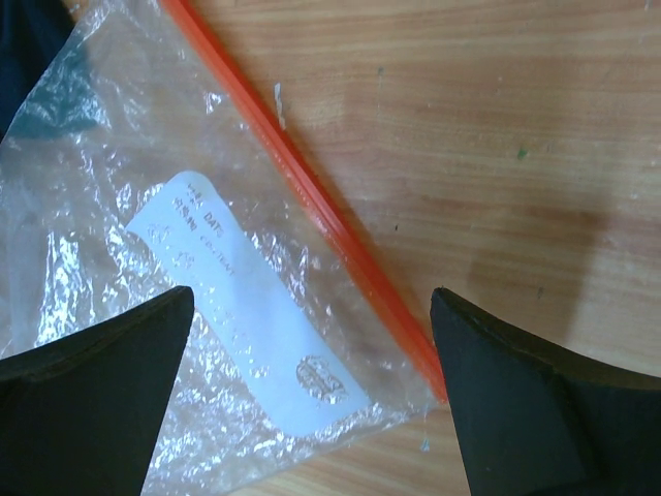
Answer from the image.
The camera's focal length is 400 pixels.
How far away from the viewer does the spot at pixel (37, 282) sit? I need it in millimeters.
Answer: 294 mm
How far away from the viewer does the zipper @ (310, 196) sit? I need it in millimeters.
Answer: 186 mm
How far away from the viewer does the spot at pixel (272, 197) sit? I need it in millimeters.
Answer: 200 mm
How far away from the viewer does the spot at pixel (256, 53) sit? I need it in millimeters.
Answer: 193 mm
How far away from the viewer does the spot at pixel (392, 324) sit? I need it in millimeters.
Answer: 180 mm
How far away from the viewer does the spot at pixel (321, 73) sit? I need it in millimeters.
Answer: 181 mm
